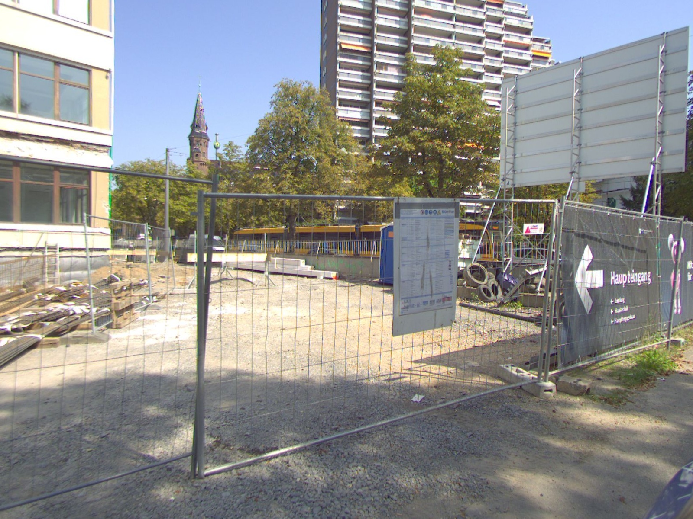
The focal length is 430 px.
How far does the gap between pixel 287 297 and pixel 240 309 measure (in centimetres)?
246

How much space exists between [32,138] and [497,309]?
61.9 feet

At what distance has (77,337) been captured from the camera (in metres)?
6.68

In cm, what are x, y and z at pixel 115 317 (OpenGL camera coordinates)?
(-424, -102, -794)

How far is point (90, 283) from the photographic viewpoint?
13861 millimetres

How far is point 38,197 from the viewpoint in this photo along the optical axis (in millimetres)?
27475

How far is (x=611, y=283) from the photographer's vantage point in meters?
5.76

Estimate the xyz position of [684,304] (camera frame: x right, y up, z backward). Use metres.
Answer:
(6.00, -0.77, -7.59)

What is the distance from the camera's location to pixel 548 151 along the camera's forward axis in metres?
13.1

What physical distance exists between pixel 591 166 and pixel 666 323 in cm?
692

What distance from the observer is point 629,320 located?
5.95 m

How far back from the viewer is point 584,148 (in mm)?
12356

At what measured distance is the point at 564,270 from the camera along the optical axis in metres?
4.68

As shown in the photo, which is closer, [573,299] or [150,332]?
[573,299]

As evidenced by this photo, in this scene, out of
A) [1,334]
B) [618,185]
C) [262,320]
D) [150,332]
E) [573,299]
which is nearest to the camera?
[573,299]

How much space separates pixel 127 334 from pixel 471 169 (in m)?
16.2

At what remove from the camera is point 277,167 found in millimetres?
32974

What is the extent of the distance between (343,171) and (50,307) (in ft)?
67.0

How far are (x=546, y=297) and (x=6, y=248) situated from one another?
20.0 m

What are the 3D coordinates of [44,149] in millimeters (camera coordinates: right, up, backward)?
(-12409, 4358, -17761)

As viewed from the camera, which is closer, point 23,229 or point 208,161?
point 23,229

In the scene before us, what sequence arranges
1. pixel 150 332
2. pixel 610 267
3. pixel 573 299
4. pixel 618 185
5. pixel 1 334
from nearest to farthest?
pixel 573 299 < pixel 610 267 < pixel 1 334 < pixel 150 332 < pixel 618 185

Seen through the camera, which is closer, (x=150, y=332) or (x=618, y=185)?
(x=150, y=332)
